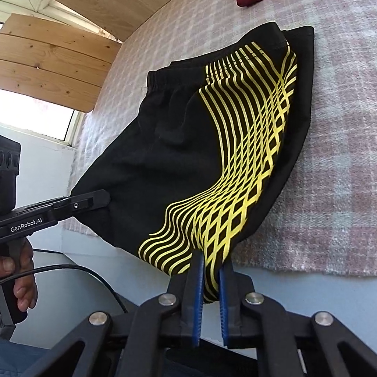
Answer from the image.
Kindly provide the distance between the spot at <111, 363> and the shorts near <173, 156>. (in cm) 19.0 centimetres
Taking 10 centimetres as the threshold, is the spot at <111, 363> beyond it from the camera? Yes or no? No
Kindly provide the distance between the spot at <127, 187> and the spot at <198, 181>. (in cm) 8.8 centimetres
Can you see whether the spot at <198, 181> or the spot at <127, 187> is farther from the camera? The spot at <127, 187>
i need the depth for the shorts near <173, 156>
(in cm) 22.4 centimetres
